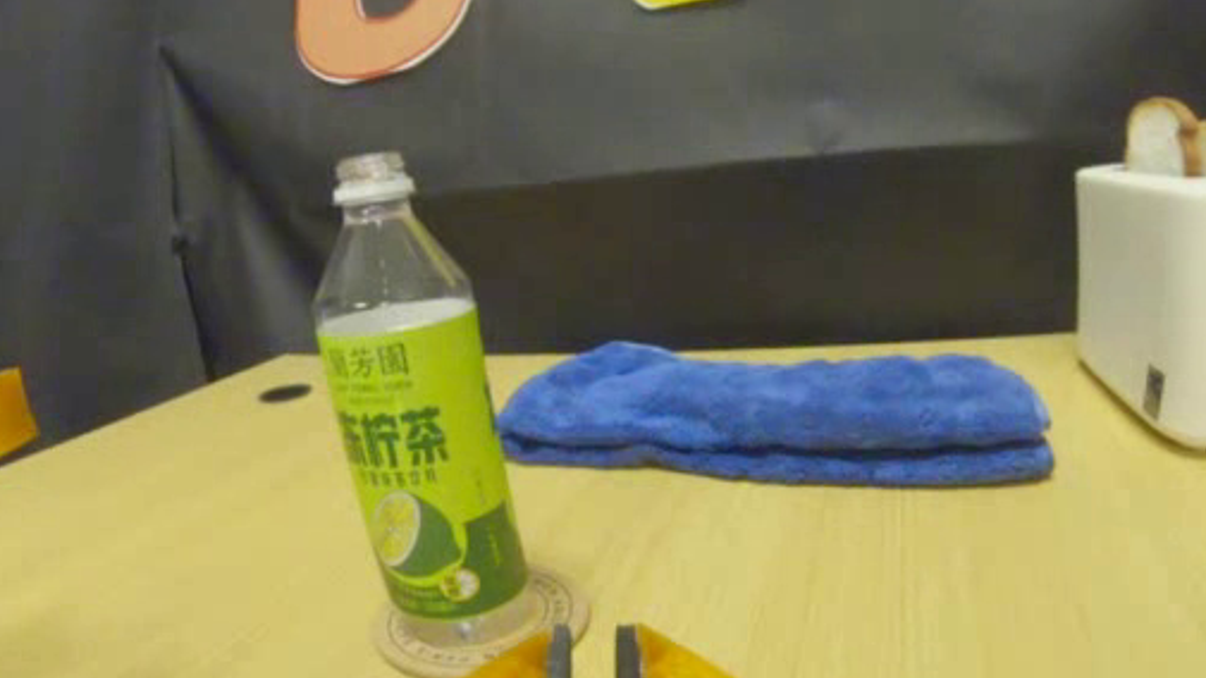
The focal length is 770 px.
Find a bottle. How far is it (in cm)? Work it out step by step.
Position in the image: (397, 347)
Edges: (338, 420), (488, 387)
Apparent size = sqrt((488 - 338)^2 + (420 - 387)^2) = 154 px
True size: about 5.5 cm
Depth = focal length * true size / apparent size = 770 * 5.5 / 154 = 27.5 cm
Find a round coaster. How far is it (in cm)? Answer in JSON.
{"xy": [409, 645], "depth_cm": 26.9}
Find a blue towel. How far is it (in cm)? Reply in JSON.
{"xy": [853, 418], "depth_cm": 40.3}
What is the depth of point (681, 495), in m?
0.41
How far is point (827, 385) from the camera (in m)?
0.46
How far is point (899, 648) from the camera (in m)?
0.24
